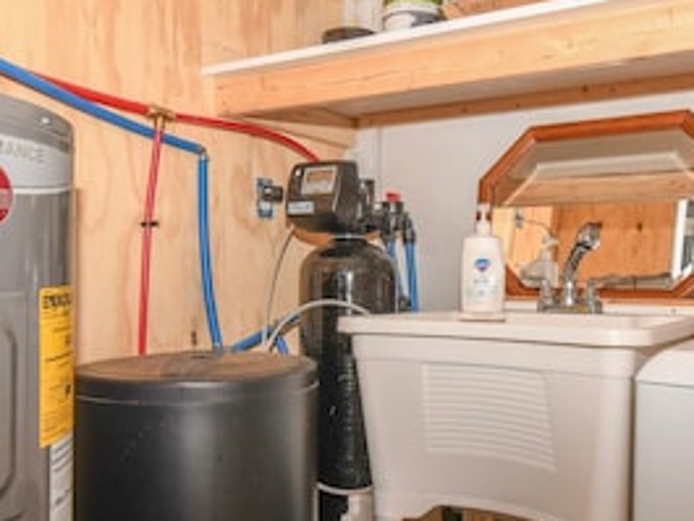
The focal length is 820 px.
Can you tell whether the soap dispenser bottle is broader than 0.03 m?

Yep.

How long would the soap dispenser bottle be if I held it up to a ruler (m)? Round it. Number only.

0.2

Please report the distance between the lens and the mirror glass. [m] Round it. Number only.

1.6

